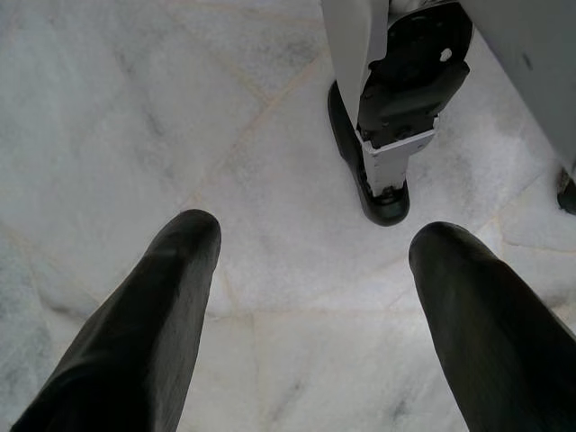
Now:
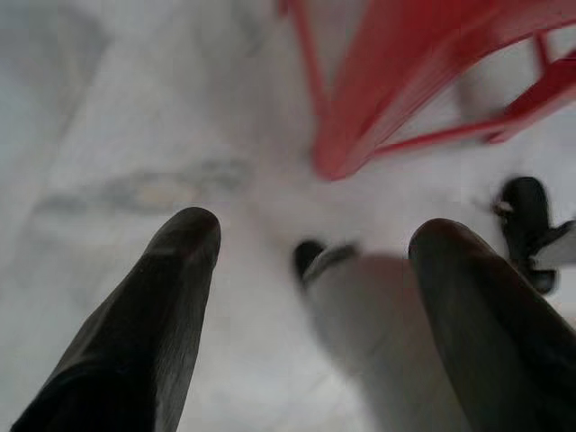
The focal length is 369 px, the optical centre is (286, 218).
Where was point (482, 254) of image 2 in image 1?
on the gripper
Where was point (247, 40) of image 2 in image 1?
out of view
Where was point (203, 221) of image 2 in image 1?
on the gripper
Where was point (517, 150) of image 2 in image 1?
out of view
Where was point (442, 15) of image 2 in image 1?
out of view
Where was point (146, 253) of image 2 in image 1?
on the gripper
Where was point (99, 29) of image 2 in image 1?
out of view
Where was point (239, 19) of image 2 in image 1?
out of view
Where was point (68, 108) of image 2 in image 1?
out of view
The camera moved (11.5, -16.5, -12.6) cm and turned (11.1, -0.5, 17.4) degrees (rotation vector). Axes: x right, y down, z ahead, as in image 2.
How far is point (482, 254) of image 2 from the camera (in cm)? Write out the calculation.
Same point in image 1: it moves with the camera, so can't triangulate
Estimated depth ≈ 8.0 cm
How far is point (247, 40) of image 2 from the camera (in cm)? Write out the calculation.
Same point in image 1: out of view, so can't triangulate
Estimated depth ≈ 60.6 cm
